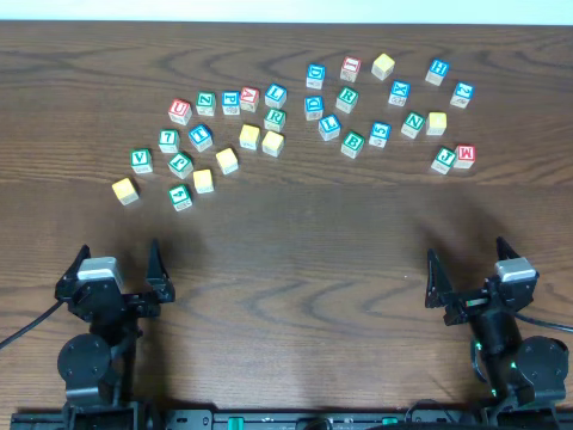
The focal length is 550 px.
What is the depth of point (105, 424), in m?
0.63
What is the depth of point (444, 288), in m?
0.70
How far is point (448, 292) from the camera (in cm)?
69.5
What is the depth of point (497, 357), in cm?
67.3
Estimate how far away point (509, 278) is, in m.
0.76
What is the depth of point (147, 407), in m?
0.70
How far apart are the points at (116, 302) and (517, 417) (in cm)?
50.6
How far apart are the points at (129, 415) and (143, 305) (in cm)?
13.1
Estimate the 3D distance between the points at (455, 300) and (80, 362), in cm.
45.5
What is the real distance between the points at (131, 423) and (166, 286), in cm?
17.1
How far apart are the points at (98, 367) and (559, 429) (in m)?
0.53
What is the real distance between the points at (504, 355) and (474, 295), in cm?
8.4
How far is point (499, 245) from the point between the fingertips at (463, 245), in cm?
4.9
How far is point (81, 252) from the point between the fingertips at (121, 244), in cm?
5.2
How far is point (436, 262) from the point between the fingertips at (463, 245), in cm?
5.9
